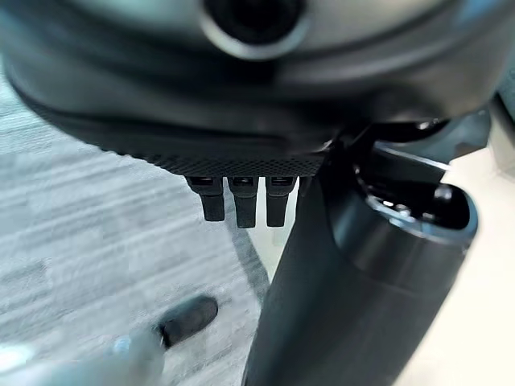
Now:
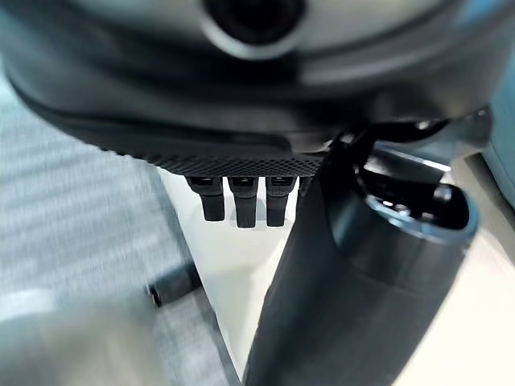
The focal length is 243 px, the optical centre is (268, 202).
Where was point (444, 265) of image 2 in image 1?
on the gripper
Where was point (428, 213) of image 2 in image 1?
on the gripper
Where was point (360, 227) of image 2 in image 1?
on the gripper
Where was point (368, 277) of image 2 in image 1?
on the gripper
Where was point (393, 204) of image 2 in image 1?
on the gripper
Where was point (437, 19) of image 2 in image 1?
on the gripper
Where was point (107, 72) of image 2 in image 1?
on the gripper
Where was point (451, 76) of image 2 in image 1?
on the gripper
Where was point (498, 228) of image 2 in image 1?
out of view
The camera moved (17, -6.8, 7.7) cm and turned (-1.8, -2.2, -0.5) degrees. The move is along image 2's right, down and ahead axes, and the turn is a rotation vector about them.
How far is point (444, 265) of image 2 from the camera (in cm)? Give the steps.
In image 1: it moves with the camera, so can't triangulate
Depth by eye: about 6.3 cm
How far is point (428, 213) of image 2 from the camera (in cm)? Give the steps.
In image 1: it moves with the camera, so can't triangulate
Depth by eye: about 6.8 cm
